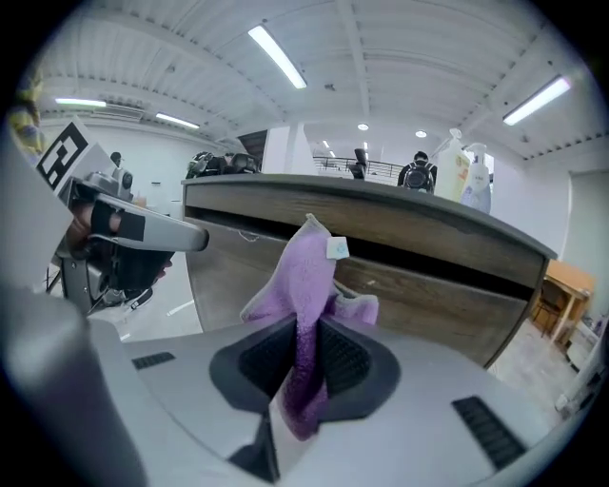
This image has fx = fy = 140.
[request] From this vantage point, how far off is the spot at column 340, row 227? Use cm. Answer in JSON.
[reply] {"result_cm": 17.4}
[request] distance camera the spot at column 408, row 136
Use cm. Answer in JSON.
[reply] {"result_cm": 221.0}
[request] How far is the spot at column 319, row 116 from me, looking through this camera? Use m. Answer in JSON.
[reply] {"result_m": 2.482}
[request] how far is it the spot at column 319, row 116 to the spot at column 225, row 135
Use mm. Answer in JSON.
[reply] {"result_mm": 3105}
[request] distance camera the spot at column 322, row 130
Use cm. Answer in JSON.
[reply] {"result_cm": 280.9}
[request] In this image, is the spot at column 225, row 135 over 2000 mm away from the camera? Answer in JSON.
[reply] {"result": true}
